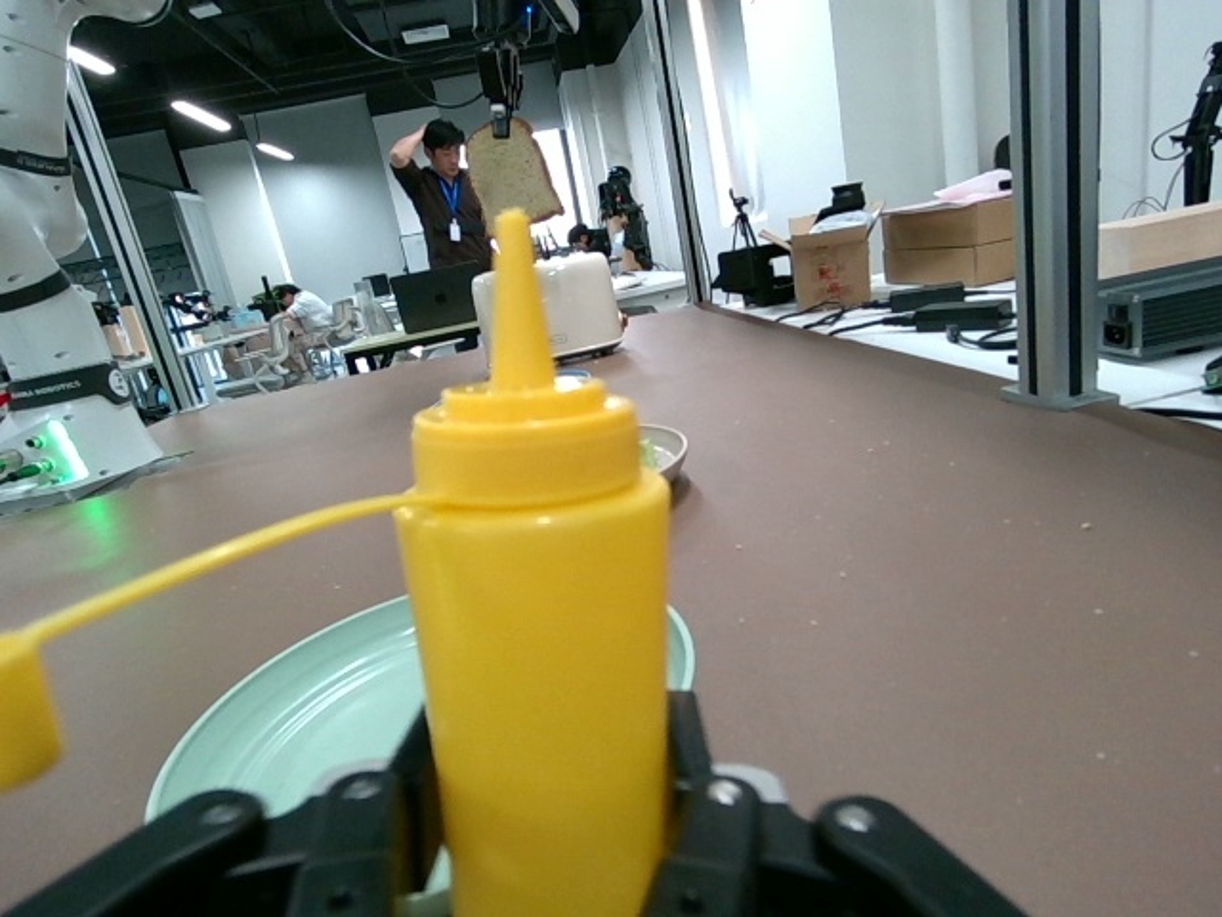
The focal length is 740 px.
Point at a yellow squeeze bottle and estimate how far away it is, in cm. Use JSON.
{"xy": [531, 539], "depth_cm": 10.3}
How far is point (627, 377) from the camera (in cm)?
100.0
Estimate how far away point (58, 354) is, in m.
0.89
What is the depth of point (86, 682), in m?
0.41
